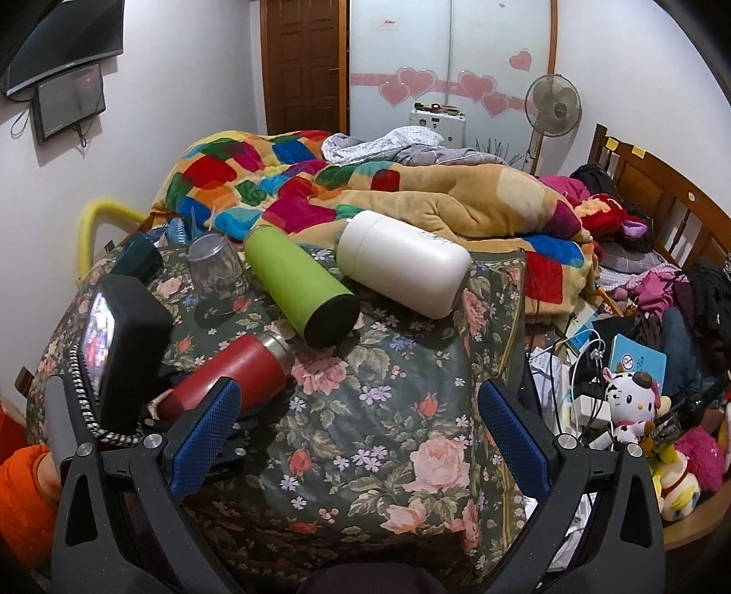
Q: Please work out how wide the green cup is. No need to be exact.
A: 59mm
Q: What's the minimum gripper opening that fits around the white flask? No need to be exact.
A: 78mm
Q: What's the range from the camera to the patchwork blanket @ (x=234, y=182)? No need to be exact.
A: 732mm
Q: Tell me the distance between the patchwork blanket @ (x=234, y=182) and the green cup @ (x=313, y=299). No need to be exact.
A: 681mm
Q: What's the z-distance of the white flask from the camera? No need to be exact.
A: 262mm
